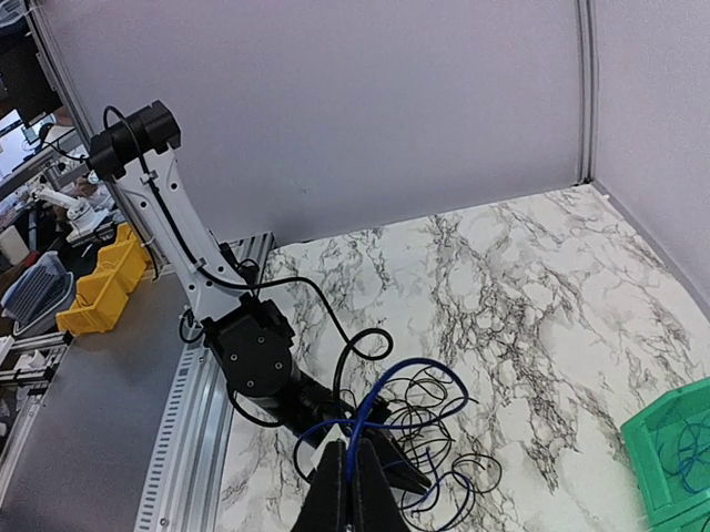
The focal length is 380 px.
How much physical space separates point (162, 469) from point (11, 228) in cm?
299.5

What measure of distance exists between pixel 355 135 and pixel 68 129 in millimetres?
723

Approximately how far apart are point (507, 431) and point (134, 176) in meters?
0.466

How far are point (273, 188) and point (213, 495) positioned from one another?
1.926 feet

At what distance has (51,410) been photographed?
0.570 m

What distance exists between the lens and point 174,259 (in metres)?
0.336

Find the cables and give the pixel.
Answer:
[411, 364]

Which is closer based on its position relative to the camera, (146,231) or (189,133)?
(189,133)

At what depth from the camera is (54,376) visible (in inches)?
25.46

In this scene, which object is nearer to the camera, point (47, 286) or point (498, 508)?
point (498, 508)

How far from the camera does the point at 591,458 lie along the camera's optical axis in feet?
1.043

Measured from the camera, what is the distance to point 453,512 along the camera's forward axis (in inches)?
12.82

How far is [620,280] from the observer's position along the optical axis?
0.482 m

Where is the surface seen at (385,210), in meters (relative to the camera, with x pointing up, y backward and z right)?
(0.114, -0.814, 0.085)

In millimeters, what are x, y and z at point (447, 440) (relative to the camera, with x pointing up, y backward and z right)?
(-200, -391, 115)

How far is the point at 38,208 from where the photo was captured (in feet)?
8.837

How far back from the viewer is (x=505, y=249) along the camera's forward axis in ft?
1.997

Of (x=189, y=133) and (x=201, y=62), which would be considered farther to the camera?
(x=189, y=133)
